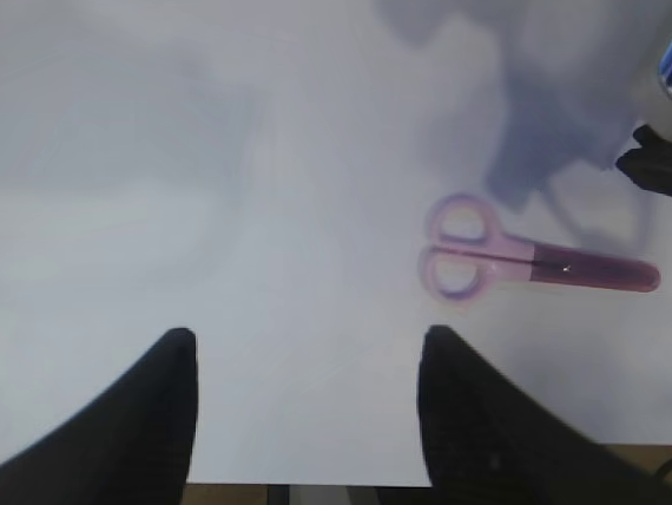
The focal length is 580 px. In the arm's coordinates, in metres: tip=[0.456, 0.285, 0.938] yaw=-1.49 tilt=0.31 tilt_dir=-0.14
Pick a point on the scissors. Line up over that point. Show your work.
Scissors: pixel (501, 257)
Where the gripper would land: (281, 262)
Offset right in the image ~ 0.115 m
Offset up in the image ~ 0.003 m
Image right, in the arm's axes = (cos(yaw), sin(yaw)) = (cos(-1.49), sin(-1.49)) = (0.081, -0.997)
Image up, in the arm's axes = (-sin(yaw), cos(yaw)) = (0.997, 0.081)
Move = offset right * image right + offset up * image up = 0.115 * (0.081, -0.997) + 0.003 * (0.997, 0.081) = (0.012, -0.114) m
Target = tip + move = (0.456, 0.285) + (0.012, -0.114) = (0.468, 0.171) m
Length of the move = sqrt(0.012**2 + (-0.114)**2) = 0.115 m
Lined up already (within 0.02 m)? 0.115 >= 0.02, so no
